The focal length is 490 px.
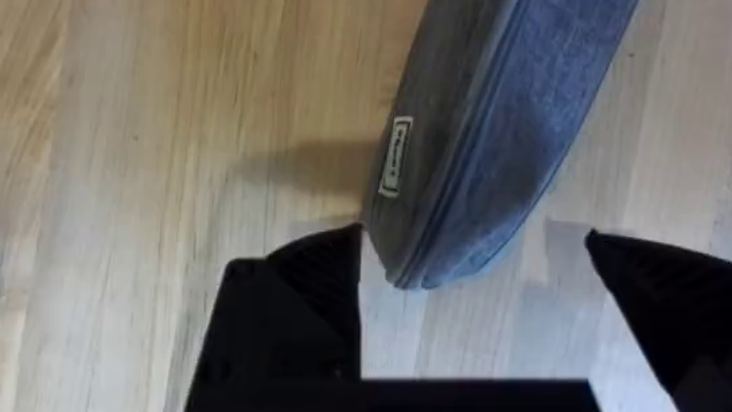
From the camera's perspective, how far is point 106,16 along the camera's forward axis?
10.96 inches

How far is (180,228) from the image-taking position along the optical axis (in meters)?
0.28

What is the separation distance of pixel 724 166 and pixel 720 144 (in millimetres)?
11

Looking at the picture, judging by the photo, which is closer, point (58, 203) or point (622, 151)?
point (622, 151)

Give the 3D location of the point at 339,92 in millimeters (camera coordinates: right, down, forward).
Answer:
(-14, -62, 269)

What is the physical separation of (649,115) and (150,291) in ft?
0.95

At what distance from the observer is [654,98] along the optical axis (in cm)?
25.5

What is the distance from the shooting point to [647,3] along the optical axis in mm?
252

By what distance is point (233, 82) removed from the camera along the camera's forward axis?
0.27m

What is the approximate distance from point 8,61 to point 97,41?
0.183 ft

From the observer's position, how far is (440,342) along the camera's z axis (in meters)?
0.27

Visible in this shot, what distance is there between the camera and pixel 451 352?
271mm

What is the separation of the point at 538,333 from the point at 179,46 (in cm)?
25.4

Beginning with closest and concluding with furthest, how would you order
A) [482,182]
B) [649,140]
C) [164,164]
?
1. [482,182]
2. [649,140]
3. [164,164]

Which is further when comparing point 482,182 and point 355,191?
point 355,191

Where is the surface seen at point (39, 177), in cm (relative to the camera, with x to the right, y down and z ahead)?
(-19.1, -1.7, 28.6)

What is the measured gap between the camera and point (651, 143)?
0.26 meters
